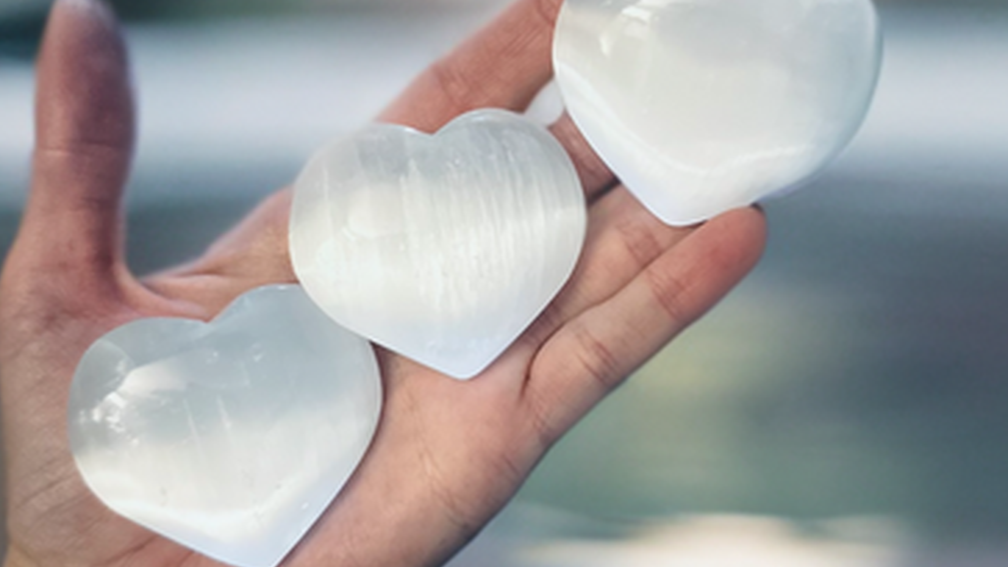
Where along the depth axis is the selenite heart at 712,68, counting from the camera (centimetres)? 45.1 centimetres.
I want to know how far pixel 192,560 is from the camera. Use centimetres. 45.9 centimetres.
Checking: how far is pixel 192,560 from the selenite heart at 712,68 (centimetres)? 13.7 centimetres.
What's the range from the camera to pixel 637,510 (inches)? 24.5 inches.
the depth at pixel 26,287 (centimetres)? 46.6 centimetres.
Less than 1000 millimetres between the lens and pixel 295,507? Yes.
